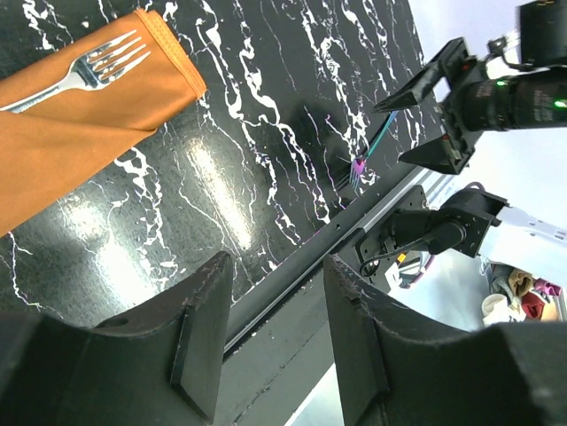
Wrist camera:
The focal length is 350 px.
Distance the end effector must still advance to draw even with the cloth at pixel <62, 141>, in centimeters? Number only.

12.3

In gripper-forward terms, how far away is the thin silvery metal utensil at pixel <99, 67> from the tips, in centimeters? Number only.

18.9

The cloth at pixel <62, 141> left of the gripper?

yes

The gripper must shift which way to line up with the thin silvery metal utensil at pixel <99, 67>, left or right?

left

